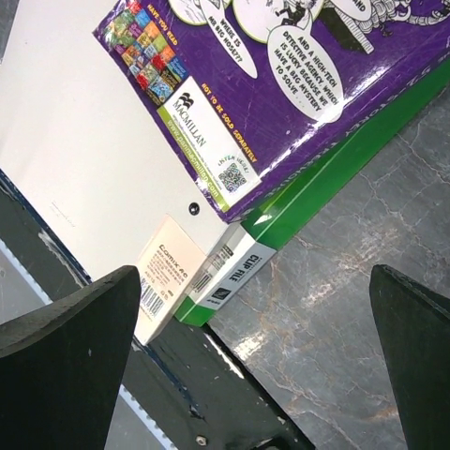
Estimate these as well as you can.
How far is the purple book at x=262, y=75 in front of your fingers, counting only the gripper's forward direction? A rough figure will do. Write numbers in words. nine centimetres
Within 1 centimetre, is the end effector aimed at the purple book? nope
